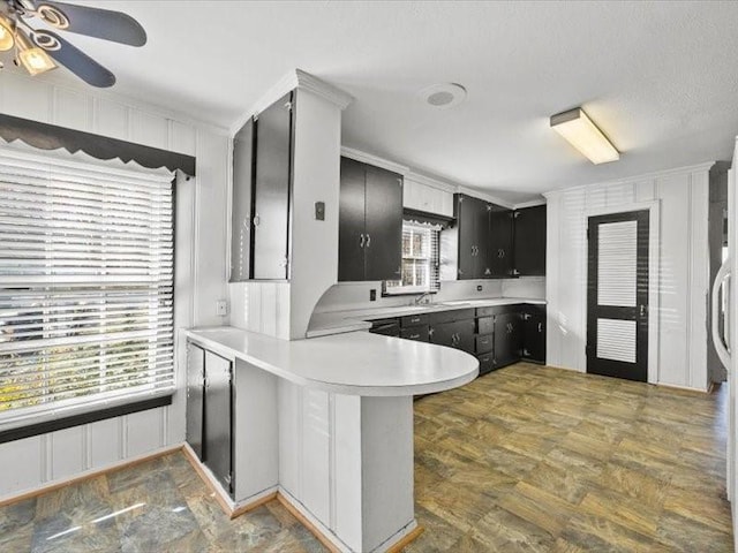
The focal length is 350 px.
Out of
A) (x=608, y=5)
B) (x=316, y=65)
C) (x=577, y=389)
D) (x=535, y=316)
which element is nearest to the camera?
(x=608, y=5)

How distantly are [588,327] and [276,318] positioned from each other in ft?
13.6

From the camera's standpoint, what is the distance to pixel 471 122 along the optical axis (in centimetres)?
266

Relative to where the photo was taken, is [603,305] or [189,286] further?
[603,305]

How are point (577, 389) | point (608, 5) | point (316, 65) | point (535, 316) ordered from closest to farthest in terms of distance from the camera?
point (608, 5) → point (316, 65) → point (577, 389) → point (535, 316)

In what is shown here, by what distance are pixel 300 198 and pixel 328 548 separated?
70.0 inches

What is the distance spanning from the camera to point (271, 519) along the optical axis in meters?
1.85

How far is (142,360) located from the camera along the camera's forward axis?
243 centimetres

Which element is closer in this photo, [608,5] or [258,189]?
[608,5]

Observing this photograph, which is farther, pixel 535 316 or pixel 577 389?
pixel 535 316

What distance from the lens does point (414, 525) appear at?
1747 mm

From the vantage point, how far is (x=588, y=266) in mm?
4516

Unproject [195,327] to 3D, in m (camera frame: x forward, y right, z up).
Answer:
(2.61, -1.29, -0.38)

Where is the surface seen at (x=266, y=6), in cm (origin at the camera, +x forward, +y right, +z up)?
(153, -44, 118)

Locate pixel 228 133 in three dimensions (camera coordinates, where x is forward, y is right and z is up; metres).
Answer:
(2.77, -1.11, 1.13)

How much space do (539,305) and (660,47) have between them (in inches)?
147

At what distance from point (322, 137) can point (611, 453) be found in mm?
2957

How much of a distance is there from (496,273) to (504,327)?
31.7 inches

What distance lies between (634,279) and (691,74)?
2.79 m

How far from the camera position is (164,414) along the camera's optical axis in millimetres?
2494

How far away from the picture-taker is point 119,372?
7.66 feet

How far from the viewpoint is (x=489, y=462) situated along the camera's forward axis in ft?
7.86

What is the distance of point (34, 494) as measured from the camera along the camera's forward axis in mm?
2018
